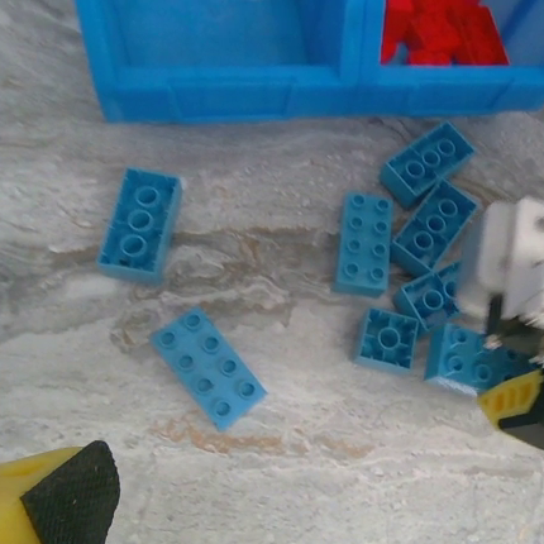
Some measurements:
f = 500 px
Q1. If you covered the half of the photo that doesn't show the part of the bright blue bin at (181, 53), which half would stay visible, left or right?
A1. left

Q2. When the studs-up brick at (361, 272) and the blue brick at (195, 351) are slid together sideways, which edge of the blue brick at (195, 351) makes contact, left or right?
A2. right

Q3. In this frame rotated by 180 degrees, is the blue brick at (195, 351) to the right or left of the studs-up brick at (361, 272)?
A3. right

